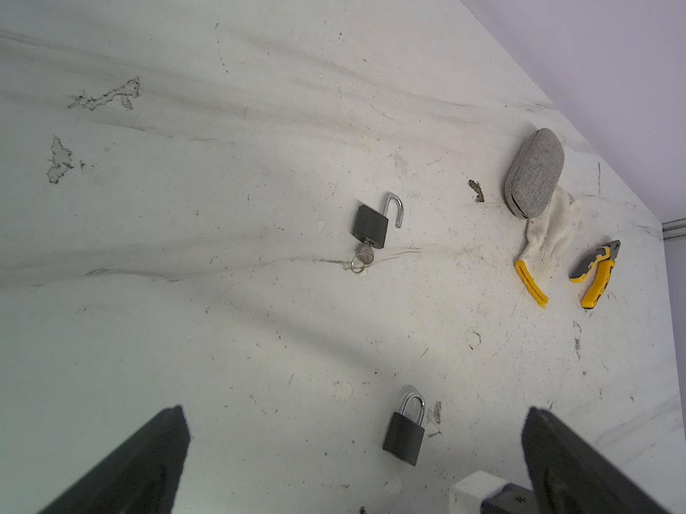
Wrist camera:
i need to know: does the padlock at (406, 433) go farther from the camera or closer to the camera when it's moved to the yellow cuff?
(A) farther
(B) closer
A
If we want the gripper farther from the padlock, do we nudge it right or left?
(A) left
(B) right
A
vertically in the picture, does the grey pouch go down or up to reach the padlock?
(A) down
(B) up
A
